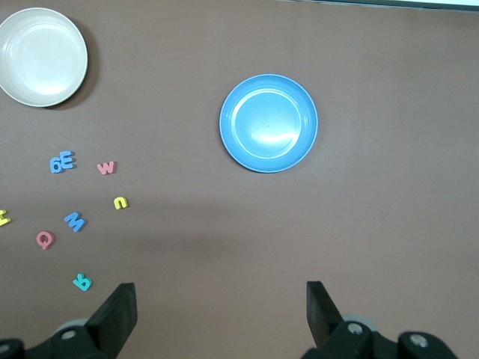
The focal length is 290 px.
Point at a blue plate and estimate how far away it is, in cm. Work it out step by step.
Position in the image: (268, 116)
Edge pixels: (233, 158), (303, 88)
Apparent size = √((303 - 233)² + (158 - 88)²) = 99 px
Physical size ≈ 19.9 cm
Depth = focal length · physical size / apparent size = 290 · 19.9 / 99 = 58.3 cm
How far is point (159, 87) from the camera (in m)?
0.607
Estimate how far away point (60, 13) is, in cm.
57.8
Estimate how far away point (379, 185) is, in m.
0.605
